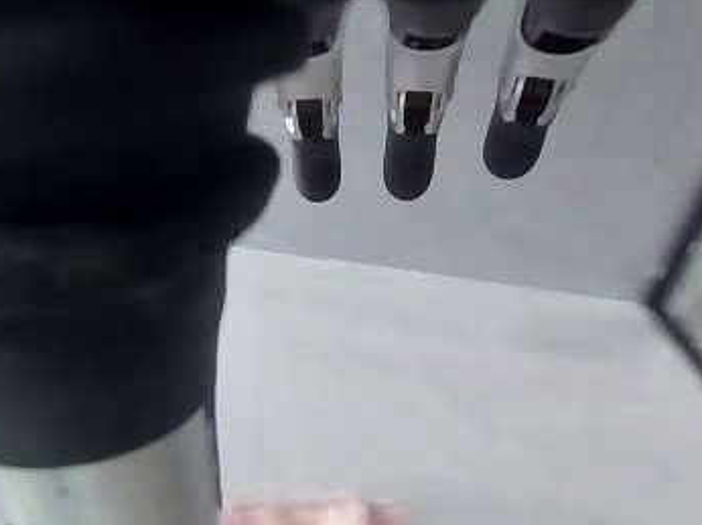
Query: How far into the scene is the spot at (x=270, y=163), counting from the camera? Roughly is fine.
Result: 6 cm
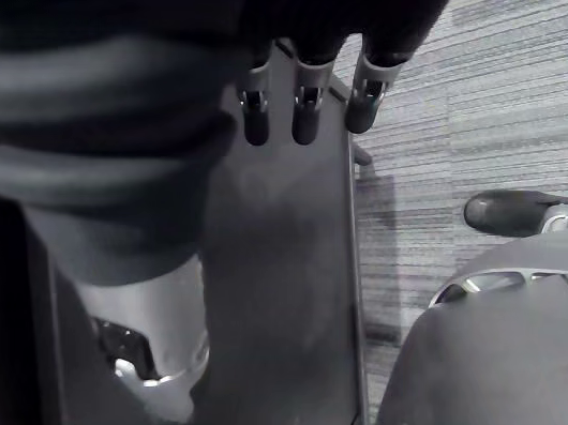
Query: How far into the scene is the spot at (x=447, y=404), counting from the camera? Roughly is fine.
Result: 9 cm
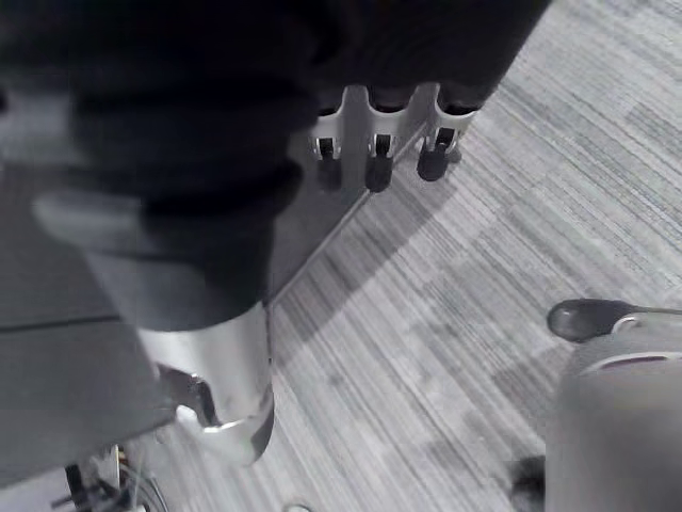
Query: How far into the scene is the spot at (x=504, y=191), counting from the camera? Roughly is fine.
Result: 60 cm
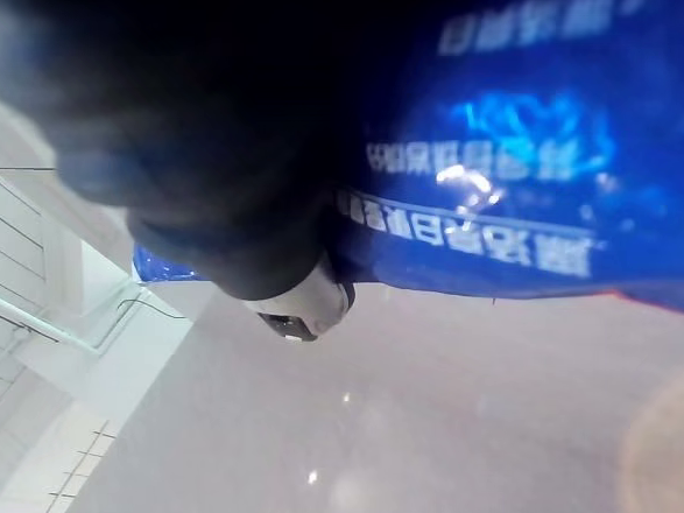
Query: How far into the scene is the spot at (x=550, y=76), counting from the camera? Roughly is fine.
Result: 5 cm
